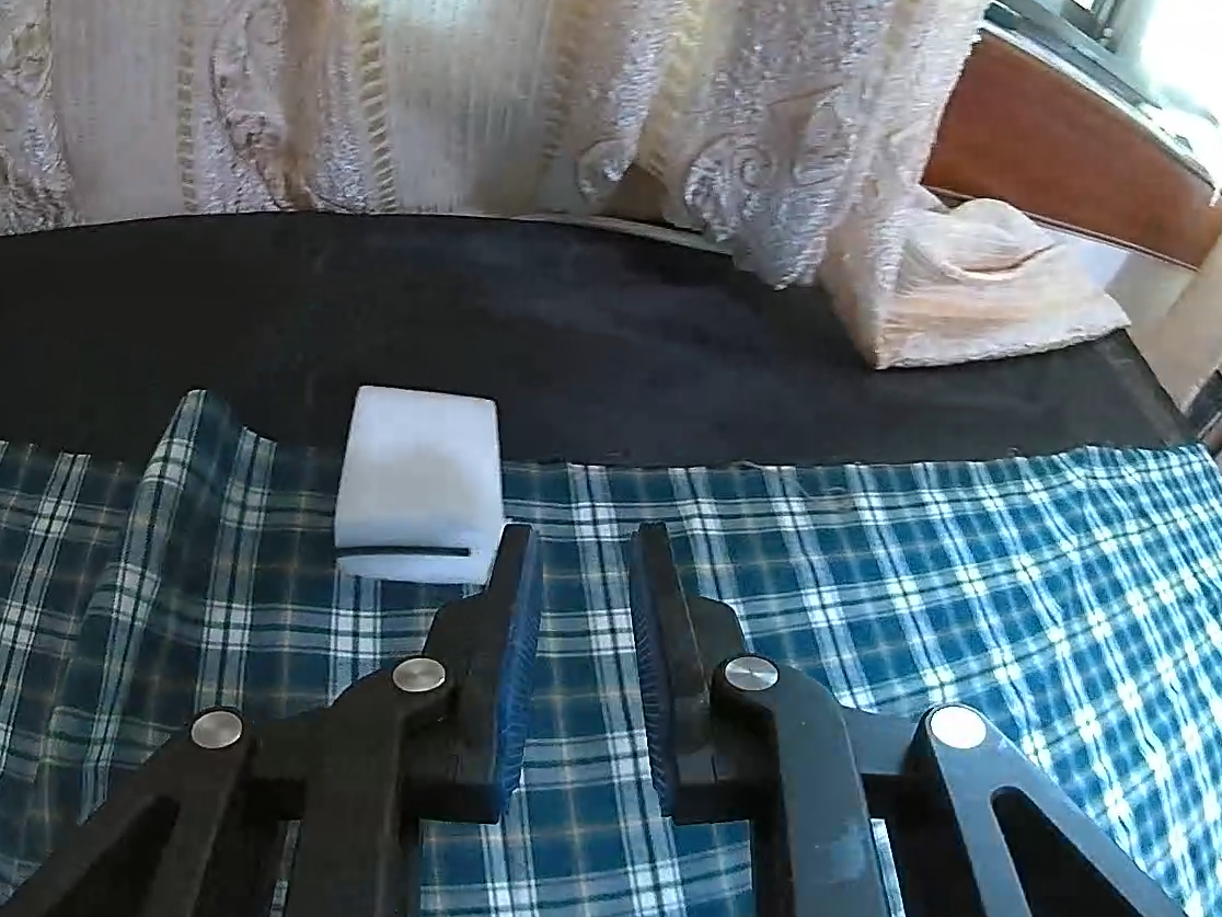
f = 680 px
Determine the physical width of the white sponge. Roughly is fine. I'd put it at 0.05 meters.
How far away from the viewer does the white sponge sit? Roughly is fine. 0.18 meters, roughly.
